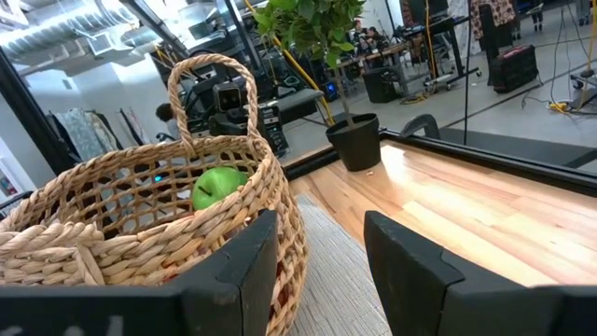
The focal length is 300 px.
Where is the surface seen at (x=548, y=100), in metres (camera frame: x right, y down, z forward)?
(2.446, -0.671, 2.904)

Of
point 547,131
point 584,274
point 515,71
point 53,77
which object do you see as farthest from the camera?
point 53,77

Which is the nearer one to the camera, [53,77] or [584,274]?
[584,274]

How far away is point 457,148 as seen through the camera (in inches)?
22.13

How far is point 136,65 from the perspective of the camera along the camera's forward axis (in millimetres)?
4439

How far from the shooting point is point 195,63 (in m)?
0.385

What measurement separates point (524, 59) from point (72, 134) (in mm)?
5758

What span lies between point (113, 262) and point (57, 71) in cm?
532.1

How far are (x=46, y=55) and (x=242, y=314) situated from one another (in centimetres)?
550.8

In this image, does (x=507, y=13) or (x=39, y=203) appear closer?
(x=39, y=203)

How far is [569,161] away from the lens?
6.256ft

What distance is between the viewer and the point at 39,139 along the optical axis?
62.2cm

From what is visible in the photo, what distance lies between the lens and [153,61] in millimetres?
4507

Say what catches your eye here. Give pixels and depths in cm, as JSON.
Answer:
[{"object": "handle", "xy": [210, 59], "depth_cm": 38.5}]

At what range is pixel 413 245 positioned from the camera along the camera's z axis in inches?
2.99

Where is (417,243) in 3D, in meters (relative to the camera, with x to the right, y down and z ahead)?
(0.031, 0.019, 0.078)

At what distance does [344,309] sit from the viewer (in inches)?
12.55

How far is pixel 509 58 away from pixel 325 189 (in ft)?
13.033
